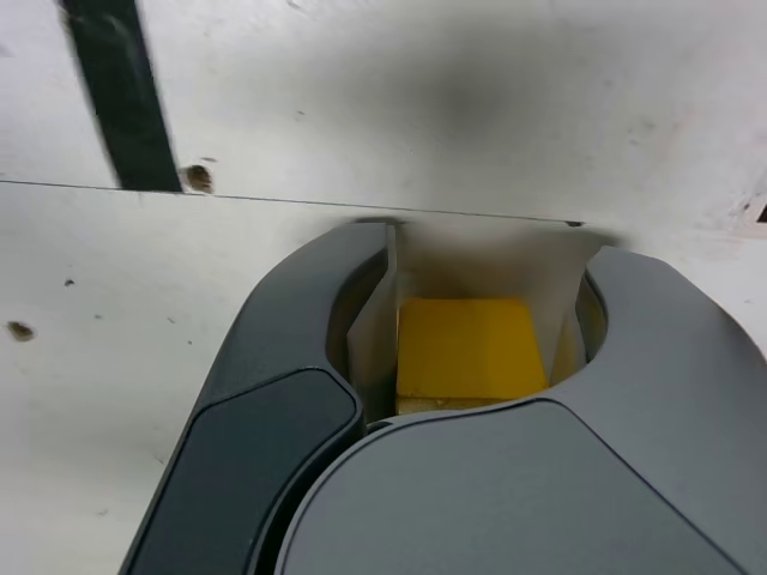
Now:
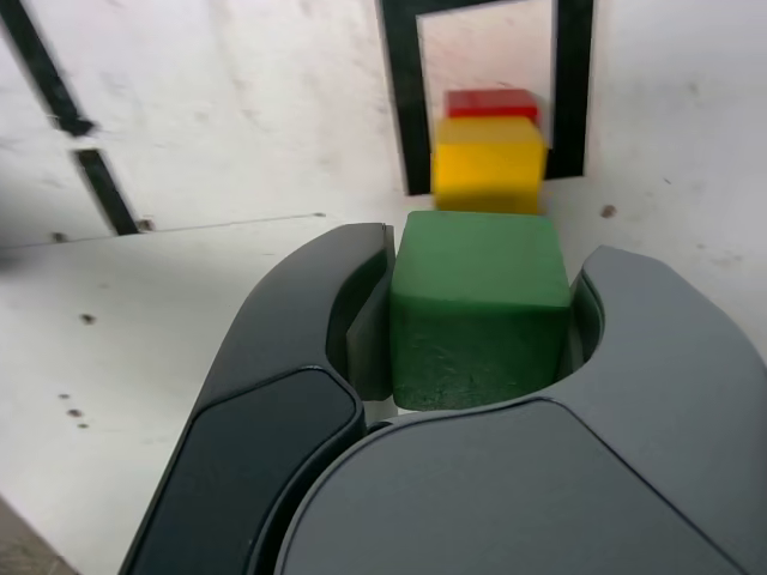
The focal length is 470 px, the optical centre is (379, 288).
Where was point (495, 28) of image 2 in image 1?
out of view
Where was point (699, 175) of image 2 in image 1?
out of view
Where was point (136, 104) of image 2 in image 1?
out of view
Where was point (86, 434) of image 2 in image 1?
out of view
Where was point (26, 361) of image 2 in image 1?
out of view
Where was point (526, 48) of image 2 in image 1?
out of view
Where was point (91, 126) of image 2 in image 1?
out of view
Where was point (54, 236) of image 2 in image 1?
out of view
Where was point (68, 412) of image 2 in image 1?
out of view
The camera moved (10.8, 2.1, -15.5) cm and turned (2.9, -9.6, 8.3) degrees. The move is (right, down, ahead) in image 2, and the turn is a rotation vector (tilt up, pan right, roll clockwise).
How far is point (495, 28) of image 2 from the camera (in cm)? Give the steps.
Same point in image 1: out of view, so can't triangulate
Depth by eye ≈ 21.7 cm
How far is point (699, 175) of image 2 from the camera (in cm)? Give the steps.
Same point in image 1: out of view, so can't triangulate
Depth by eye ≈ 24.4 cm
